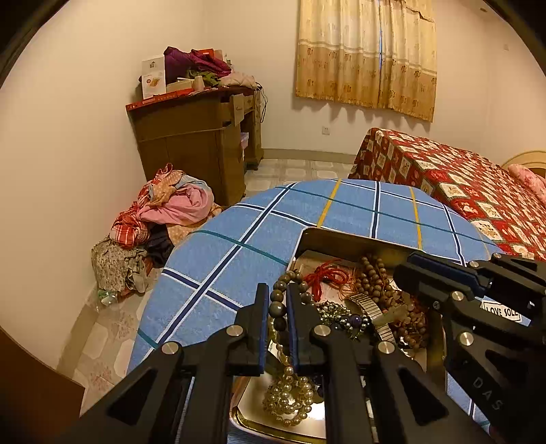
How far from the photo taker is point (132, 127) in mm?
893

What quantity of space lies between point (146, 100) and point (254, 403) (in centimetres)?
125.9

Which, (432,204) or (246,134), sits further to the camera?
(246,134)

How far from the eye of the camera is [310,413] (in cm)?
11.5

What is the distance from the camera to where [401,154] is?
725mm

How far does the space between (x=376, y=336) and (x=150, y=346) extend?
0.201 m

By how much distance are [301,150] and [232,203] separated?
1184 millimetres

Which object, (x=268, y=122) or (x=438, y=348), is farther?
(x=268, y=122)

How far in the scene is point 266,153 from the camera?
2.128 m

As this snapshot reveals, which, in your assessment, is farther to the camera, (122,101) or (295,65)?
(295,65)

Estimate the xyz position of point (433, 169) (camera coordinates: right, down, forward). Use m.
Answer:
(0.543, -0.226, 0.545)

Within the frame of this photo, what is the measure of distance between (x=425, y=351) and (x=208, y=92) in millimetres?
1115

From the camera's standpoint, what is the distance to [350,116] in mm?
1767

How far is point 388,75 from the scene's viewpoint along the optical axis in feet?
4.348

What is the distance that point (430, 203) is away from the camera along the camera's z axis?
33.4cm

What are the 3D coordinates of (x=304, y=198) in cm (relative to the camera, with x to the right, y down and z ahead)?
(4.7, -5.9, 33.5)

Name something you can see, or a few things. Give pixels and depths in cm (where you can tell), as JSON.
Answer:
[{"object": "dark round-bead bracelet", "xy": [277, 306]}, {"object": "red quilt", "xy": [461, 184]}, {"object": "gold metal tin", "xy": [309, 236], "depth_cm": 22.6}, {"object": "wooden desk", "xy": [198, 137], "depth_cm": 95.2}, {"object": "blue plaid table", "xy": [222, 253], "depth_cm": 24.0}]

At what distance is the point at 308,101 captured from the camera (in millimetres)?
1727
